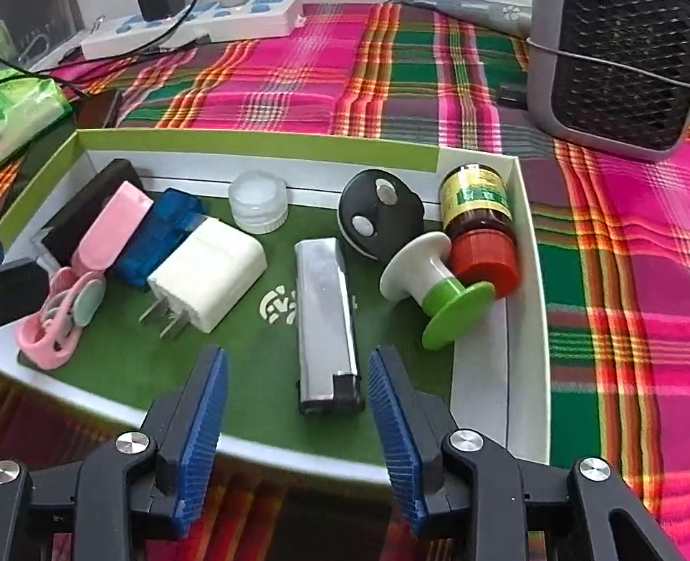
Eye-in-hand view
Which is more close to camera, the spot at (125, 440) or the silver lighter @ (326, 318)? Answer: The spot at (125, 440).
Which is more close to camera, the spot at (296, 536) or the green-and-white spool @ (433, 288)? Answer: The spot at (296, 536).
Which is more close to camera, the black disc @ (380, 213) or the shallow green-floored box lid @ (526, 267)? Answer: The shallow green-floored box lid.
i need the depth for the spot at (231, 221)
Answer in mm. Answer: 209 millimetres.
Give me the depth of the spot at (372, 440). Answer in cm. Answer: 14.8 centimetres.
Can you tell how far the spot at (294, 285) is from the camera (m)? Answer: 0.187 metres.
